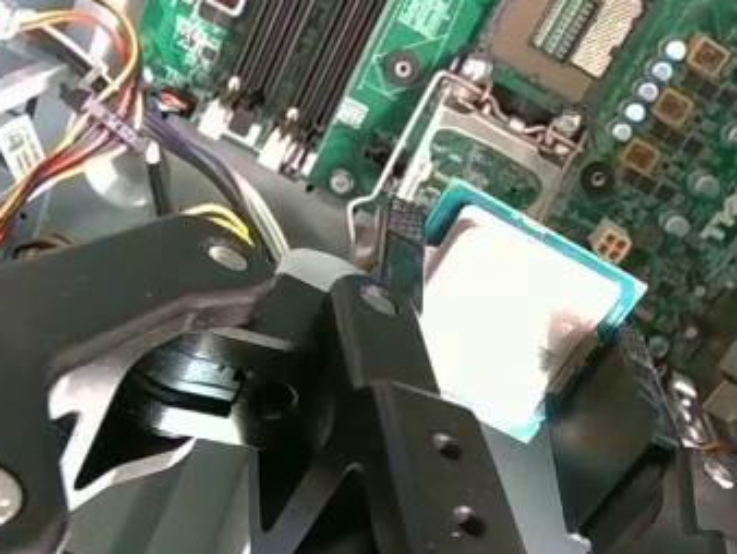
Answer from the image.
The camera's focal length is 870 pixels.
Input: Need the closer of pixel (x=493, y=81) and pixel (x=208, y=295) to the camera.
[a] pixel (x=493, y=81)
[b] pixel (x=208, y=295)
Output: [b]
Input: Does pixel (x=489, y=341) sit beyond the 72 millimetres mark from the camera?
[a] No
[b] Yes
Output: [b]
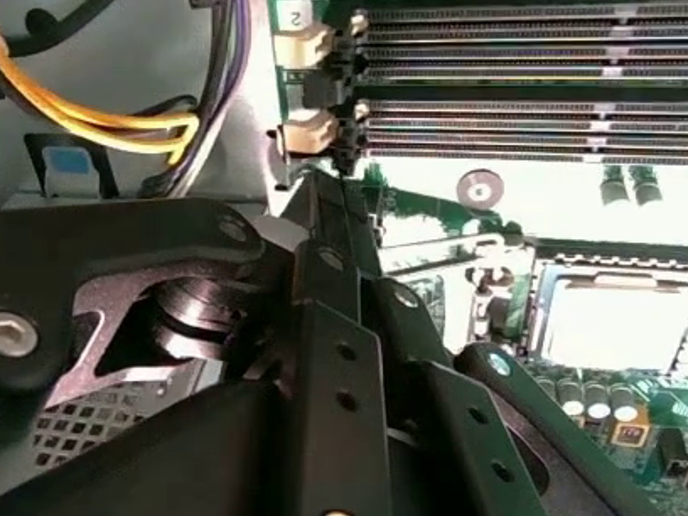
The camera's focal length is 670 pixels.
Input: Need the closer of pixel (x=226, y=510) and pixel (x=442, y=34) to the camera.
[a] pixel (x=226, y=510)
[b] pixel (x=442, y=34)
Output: [a]
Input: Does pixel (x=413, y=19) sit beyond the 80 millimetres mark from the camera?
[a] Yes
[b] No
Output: [a]
